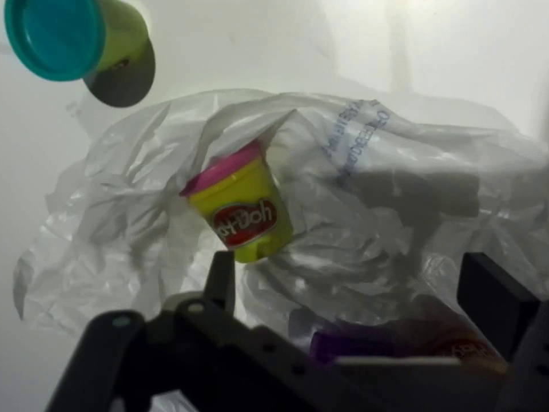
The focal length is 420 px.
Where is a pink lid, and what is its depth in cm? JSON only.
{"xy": [228, 169], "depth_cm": 20.2}
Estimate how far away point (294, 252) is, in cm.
23.4
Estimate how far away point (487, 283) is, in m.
0.140
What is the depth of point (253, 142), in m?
0.210
